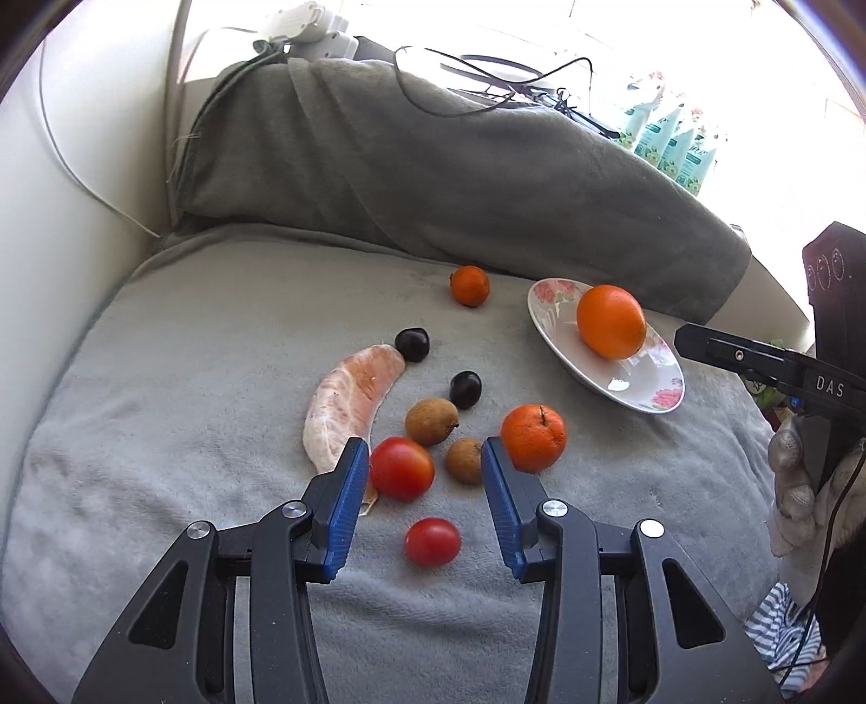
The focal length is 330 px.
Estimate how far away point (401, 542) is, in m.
0.143
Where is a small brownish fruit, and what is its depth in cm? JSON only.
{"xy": [431, 419], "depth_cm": 17.9}
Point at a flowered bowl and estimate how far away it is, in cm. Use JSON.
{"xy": [644, 382], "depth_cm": 27.0}
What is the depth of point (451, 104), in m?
0.217
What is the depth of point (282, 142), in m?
0.249
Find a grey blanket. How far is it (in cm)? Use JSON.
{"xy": [172, 421], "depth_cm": 15.2}
